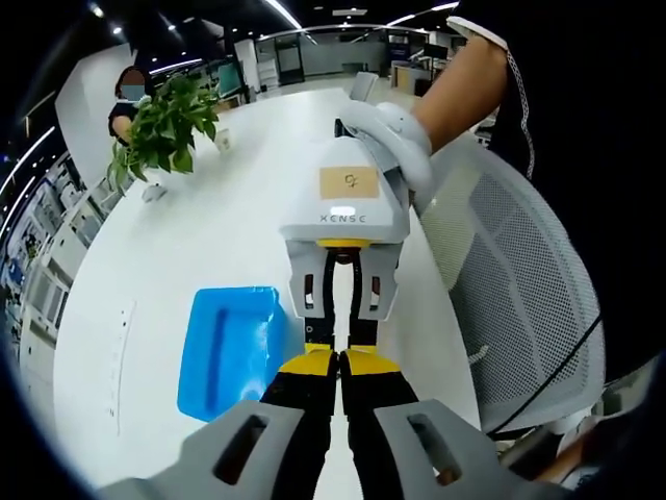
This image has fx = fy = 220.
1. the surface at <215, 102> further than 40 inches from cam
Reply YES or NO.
NO
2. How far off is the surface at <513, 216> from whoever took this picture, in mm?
around 228 millimeters
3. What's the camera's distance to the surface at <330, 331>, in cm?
around 16.4 centimeters
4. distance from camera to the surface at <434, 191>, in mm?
around 371 millimeters
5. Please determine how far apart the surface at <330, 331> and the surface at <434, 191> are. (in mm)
around 328 millimeters
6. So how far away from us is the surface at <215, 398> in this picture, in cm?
around 20.2 centimeters
